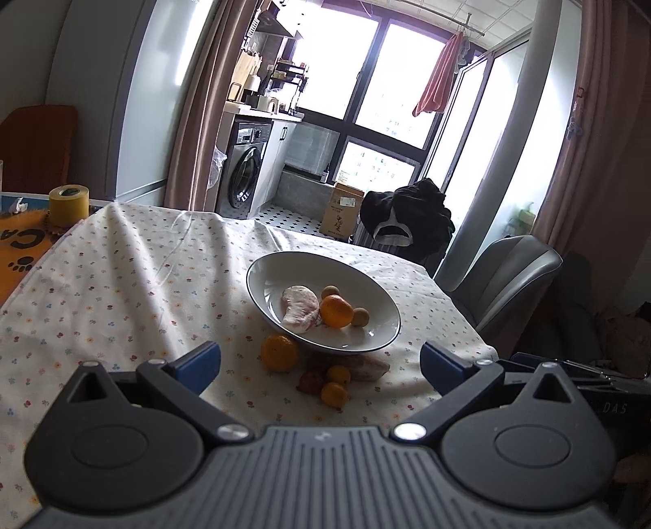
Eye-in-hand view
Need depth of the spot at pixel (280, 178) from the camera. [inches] I'd say 114.7 in.
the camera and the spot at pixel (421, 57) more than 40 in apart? yes
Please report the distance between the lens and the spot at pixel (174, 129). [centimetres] 102.6 cm or so.
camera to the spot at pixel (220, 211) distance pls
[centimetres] About 178.3 cm.
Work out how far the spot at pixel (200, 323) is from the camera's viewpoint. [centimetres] Approximately 32.1 cm.
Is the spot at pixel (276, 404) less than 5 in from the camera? no
